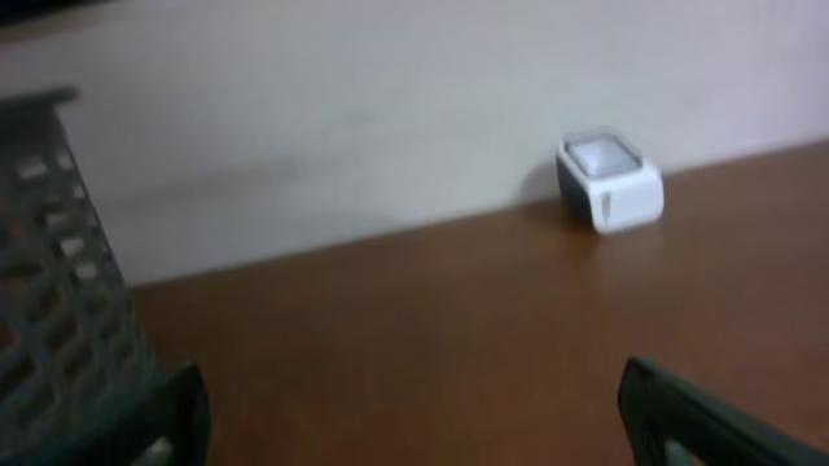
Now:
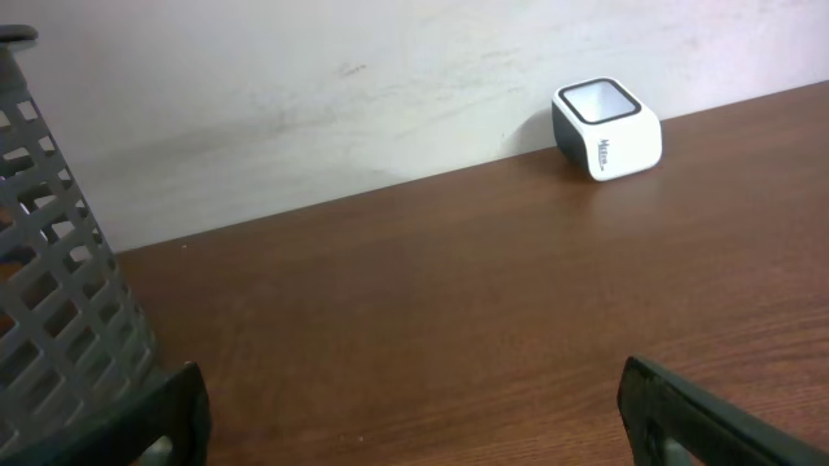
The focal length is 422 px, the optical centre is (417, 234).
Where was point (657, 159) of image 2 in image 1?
[659, 214]
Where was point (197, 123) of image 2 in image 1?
[211, 165]
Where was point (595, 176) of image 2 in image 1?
[598, 229]
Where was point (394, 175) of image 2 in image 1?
[399, 220]
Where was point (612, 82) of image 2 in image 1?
[615, 137]
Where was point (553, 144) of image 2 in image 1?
[558, 195]
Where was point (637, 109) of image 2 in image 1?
[640, 164]
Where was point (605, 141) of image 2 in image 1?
[608, 194]
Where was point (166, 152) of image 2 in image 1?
[179, 191]
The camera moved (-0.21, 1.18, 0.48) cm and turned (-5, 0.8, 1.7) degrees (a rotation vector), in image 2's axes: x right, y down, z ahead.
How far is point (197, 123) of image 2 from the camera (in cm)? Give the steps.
In image 1: (211, 165)
Lens distortion: small
With the camera's turn undone = (211, 165) rotated by (5, -0.8, -1.7) degrees = (197, 132)
Disparity in y = 132 − 123 = 9 px, too small to triangulate
Depth ≈ 58.5 cm
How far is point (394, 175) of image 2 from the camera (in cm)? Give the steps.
In image 1: (399, 220)
Lens distortion: small
With the camera's turn undone = (399, 220) rotated by (5, -0.8, -1.7) degrees = (392, 184)
Disparity in y = 184 − 175 = 9 px, too small to triangulate
Depth ≈ 63.8 cm
